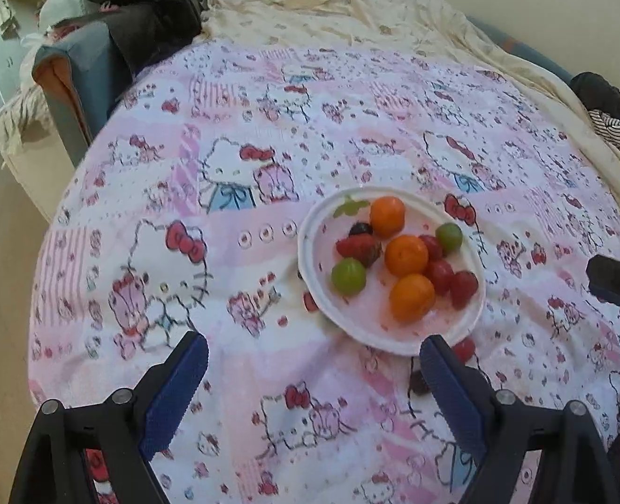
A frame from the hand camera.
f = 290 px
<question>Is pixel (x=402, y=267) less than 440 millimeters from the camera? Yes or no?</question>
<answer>Yes</answer>
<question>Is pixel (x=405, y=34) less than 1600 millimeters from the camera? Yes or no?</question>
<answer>Yes</answer>
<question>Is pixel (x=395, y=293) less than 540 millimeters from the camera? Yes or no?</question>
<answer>Yes</answer>
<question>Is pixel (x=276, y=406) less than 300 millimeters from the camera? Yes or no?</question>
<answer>Yes</answer>
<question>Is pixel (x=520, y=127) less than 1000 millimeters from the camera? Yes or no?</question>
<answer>Yes</answer>
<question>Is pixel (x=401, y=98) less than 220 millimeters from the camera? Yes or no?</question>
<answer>No</answer>
